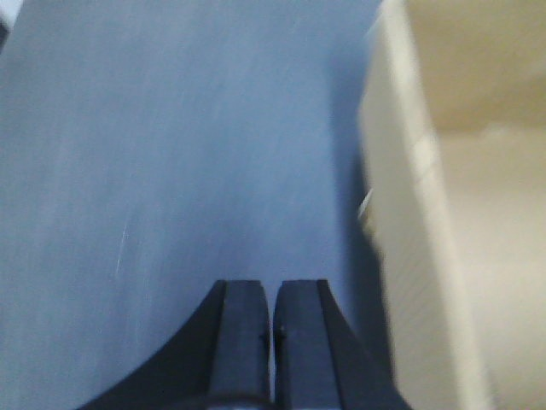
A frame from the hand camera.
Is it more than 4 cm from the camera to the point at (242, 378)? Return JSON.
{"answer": true}
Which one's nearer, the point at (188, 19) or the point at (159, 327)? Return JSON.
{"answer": "point at (159, 327)"}
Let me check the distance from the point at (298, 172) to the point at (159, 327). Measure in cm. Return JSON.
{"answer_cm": 20.4}
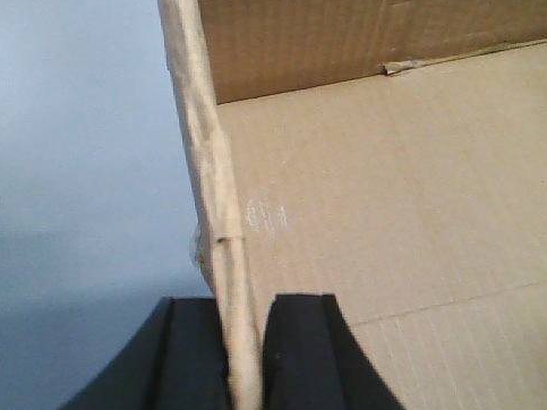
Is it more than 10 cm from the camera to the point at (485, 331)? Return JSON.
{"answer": true}
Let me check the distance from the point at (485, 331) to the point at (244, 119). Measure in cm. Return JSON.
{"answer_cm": 17.4}
